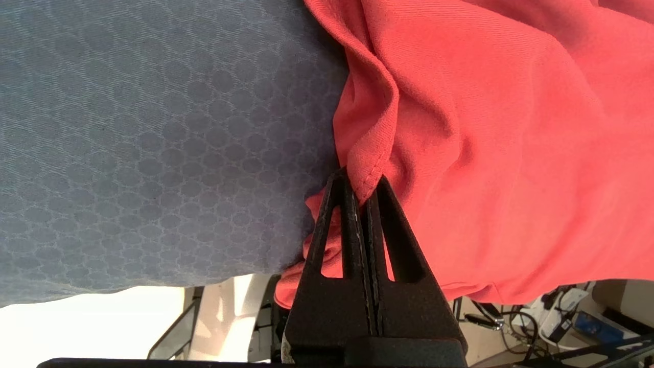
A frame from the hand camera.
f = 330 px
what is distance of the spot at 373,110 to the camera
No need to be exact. 114mm
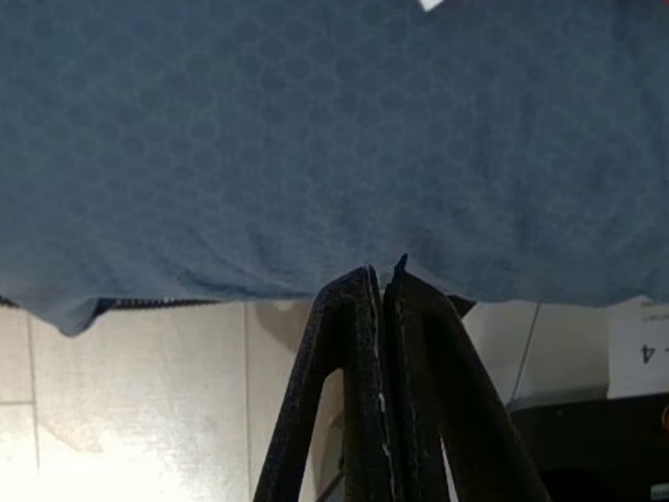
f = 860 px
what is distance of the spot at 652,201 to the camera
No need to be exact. 264mm
